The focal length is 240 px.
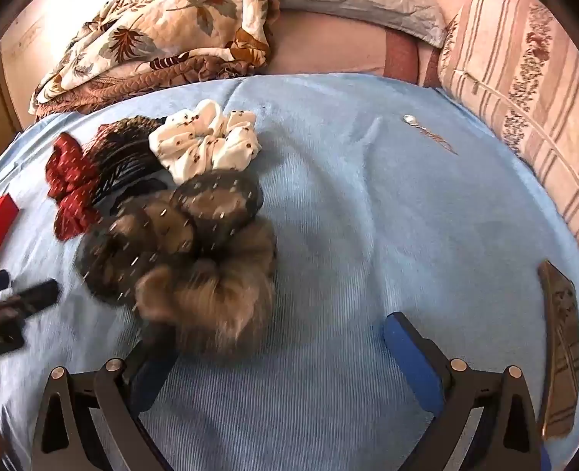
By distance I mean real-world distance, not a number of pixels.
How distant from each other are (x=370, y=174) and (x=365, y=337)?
0.143 m

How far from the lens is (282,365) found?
0.354ft

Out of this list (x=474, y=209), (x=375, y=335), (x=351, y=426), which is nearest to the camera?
(x=351, y=426)

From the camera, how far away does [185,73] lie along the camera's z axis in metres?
0.350

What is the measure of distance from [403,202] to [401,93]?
1.111ft

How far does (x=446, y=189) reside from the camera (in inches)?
7.36

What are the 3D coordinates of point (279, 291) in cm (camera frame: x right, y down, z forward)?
(-0.6, 3.3, 13.5)

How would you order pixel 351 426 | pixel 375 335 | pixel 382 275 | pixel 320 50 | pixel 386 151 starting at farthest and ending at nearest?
1. pixel 320 50
2. pixel 386 151
3. pixel 382 275
4. pixel 375 335
5. pixel 351 426

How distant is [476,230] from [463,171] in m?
0.093

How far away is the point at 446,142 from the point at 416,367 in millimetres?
293

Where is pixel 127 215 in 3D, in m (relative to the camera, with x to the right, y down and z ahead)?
(-0.076, -0.010, 0.091)

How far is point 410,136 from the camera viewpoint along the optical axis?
247 millimetres

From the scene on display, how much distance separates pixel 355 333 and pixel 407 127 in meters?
0.276

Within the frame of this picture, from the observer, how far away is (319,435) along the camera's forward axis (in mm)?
83

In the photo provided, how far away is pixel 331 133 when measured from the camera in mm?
243

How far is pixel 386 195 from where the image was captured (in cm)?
18.2

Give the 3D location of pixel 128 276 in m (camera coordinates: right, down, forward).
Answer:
(-0.071, 0.017, 0.085)

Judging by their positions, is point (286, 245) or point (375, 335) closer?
point (375, 335)

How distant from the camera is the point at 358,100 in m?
0.316

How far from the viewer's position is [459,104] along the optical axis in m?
0.360

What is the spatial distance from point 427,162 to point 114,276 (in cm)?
27.8

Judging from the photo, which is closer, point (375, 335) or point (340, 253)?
point (375, 335)

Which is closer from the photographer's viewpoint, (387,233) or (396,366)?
(396,366)
